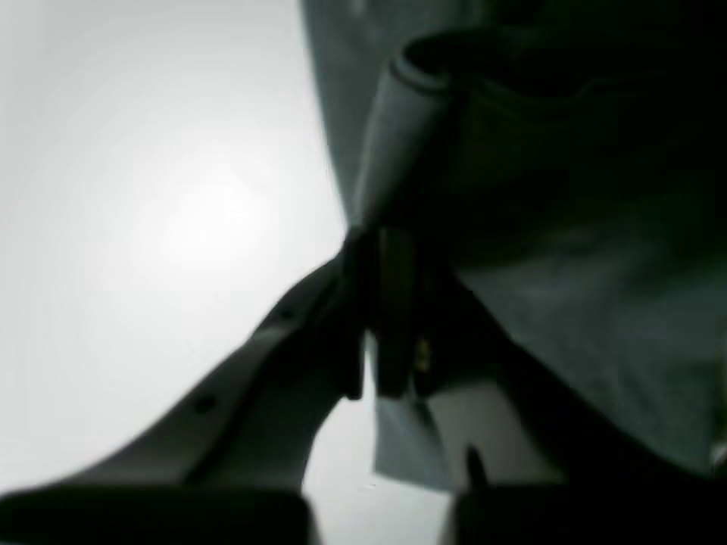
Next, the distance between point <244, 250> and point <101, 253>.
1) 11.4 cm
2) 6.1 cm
2
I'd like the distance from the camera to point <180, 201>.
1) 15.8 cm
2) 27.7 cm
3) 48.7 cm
1
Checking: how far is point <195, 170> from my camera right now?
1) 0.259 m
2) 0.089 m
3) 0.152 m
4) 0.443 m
3
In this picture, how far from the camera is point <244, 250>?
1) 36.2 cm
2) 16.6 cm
2
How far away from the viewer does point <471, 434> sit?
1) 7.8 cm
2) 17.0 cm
1
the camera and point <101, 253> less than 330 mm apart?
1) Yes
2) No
1
